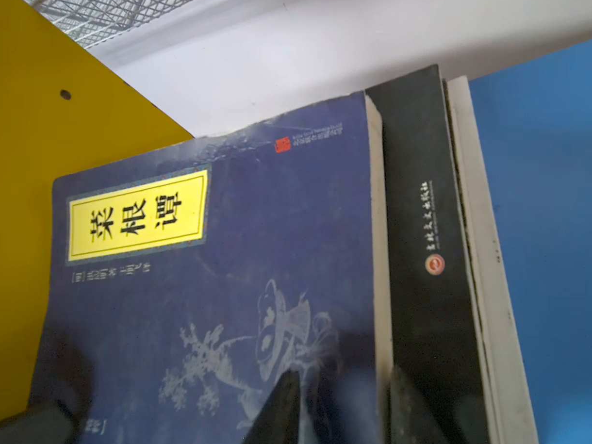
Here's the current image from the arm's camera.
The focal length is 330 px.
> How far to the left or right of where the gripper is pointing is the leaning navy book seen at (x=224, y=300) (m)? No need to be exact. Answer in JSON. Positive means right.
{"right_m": -0.04}
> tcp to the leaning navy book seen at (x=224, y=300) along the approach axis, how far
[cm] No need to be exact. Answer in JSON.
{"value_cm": 3}
